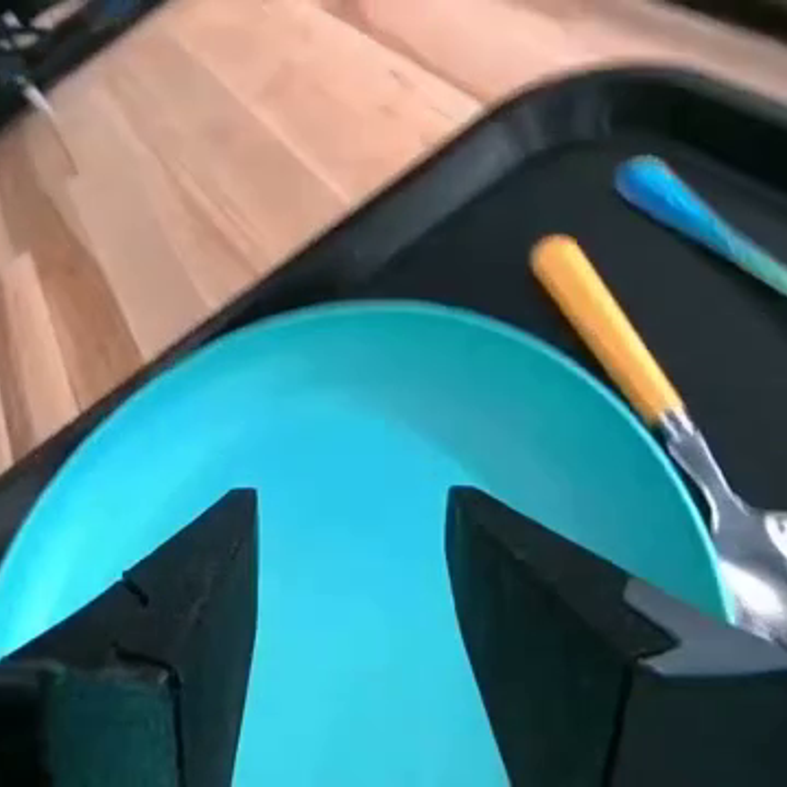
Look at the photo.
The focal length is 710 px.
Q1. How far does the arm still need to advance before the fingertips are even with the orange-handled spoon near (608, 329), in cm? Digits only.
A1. 15.5

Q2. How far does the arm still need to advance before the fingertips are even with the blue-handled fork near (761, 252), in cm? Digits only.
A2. 15.9

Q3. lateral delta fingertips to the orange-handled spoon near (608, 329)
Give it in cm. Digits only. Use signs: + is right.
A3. +10.4

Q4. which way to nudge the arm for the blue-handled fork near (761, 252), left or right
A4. right

